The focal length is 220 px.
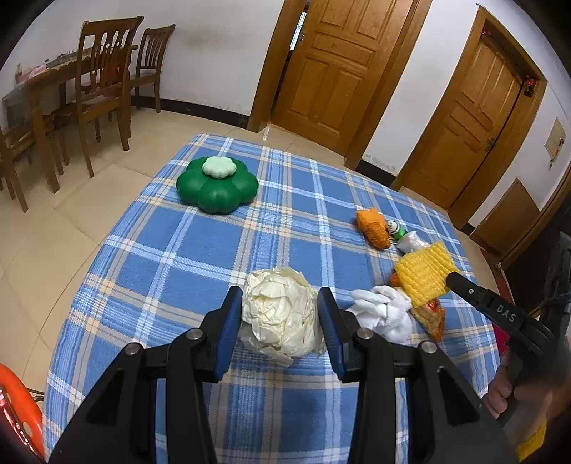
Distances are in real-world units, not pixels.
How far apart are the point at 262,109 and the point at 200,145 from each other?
159.5cm

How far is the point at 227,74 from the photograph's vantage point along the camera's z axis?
4.590 feet

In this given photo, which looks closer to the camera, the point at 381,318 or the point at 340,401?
the point at 340,401

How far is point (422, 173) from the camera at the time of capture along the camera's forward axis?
1752 mm

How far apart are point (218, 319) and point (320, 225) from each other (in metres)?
0.198

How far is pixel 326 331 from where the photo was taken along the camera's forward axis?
9.6 centimetres

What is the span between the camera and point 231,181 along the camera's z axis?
0.234 metres

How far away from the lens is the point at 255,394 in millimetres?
126

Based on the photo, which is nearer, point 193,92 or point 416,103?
point 416,103

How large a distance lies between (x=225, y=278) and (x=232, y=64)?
6.105ft

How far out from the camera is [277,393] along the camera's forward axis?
130mm

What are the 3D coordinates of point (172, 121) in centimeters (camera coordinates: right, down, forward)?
(-97.7, -101.2, 157.4)

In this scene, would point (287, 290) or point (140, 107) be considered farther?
point (140, 107)

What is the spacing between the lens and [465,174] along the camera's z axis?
159.0 centimetres

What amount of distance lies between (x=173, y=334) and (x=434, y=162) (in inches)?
89.49

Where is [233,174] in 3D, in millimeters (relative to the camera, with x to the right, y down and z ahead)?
(-56, -70, 239)

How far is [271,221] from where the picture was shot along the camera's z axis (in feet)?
0.803

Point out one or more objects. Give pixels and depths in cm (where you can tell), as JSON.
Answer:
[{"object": "orange foam net", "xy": [375, 228]}, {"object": "white tissue", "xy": [382, 314], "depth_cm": 16.2}, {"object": "green flower-shaped lidded bin", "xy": [218, 186], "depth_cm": 22.1}, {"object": "crumpled cream paper ball", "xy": [282, 321], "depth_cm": 10.3}, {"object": "small green-capped bottle", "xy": [398, 230], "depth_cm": 27.7}, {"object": "yellow net", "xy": [425, 278]}]
